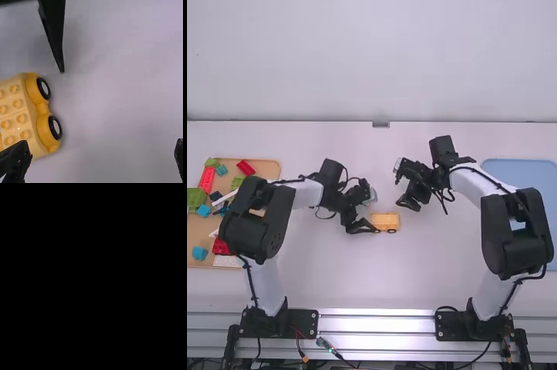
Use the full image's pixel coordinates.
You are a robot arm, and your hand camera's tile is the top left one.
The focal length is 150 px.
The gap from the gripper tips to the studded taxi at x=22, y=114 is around 0.092 metres.
